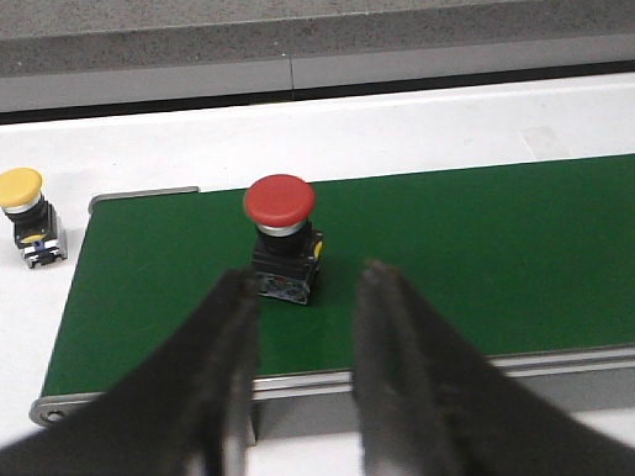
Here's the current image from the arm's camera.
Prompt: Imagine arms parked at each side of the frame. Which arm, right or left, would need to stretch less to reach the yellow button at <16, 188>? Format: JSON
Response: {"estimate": "left"}

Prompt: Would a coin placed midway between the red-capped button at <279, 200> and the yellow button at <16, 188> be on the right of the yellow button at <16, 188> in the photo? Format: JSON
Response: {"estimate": "yes"}

